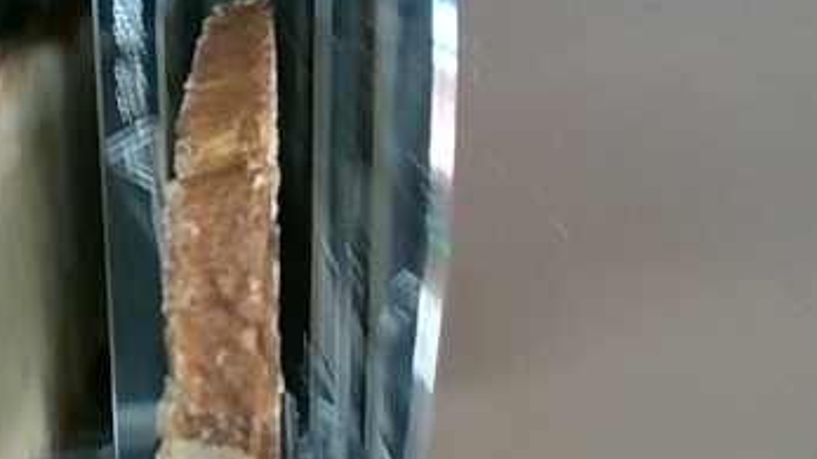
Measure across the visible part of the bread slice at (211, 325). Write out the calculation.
Real span: about 1.5 cm
Edge pixels: (165, 323), (278, 328)
Span in the image = sqrt((278 - 165)^2 + (328 - 323)^2) = 113 px
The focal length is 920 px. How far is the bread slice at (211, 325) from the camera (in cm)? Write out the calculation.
Distance from the camera = focal length * real span / span in the image = 920 * 1.5 / 113 = 12.2 cm
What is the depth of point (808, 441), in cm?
46.8
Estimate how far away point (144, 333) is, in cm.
22.6
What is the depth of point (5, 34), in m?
0.223
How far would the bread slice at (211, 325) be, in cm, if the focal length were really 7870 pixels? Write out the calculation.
Distance from the camera = focal length * real span / span in the image = 7870 * 1.5 / 113 = 104.5 cm
